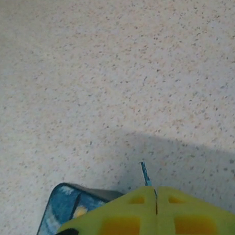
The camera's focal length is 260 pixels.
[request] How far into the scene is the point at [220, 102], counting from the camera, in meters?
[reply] 0.246 m.
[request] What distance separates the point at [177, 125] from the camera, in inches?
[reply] 10.5 in.
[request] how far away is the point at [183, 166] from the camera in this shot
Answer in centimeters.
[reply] 25.0 cm.
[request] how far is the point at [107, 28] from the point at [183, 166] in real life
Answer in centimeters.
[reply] 23.3 cm.
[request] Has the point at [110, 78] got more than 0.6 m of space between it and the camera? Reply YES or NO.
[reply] NO.
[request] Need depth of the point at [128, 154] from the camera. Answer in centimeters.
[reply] 29.2 cm.
